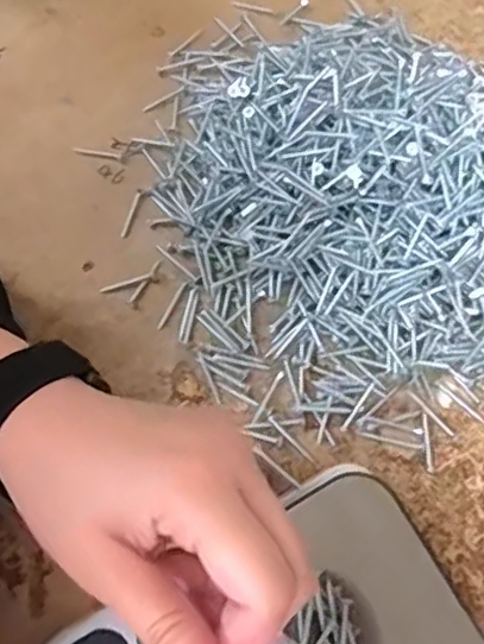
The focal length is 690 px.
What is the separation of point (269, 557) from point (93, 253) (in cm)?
23.6

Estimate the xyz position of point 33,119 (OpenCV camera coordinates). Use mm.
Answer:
(-135, -132, 428)

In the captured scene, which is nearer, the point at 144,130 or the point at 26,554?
the point at 26,554

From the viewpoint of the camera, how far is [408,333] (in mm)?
408

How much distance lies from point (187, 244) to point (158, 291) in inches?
1.32

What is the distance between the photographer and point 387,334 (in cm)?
40.7

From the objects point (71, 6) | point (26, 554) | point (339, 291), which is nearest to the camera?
point (26, 554)

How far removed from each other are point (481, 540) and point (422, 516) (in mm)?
32

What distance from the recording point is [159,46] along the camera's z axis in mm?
451

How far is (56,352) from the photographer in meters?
0.278

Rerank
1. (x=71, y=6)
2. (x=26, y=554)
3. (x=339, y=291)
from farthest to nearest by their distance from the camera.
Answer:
(x=71, y=6) → (x=339, y=291) → (x=26, y=554)

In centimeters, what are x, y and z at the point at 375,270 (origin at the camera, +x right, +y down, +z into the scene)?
(7.5, -3.1, 40.7)

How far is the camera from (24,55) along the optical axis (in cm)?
44.0

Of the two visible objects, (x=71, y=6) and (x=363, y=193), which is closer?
(x=363, y=193)

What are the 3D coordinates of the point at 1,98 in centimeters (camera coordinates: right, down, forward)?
(-15.8, -14.8, 42.9)

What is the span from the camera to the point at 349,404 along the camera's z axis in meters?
0.399

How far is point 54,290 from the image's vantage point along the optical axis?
398mm

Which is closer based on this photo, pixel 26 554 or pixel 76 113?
pixel 26 554

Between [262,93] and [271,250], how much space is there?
0.330 ft

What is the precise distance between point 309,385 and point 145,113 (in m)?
0.201

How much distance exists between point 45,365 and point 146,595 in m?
0.096

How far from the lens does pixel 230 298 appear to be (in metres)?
0.408

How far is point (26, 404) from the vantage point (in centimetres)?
25.5
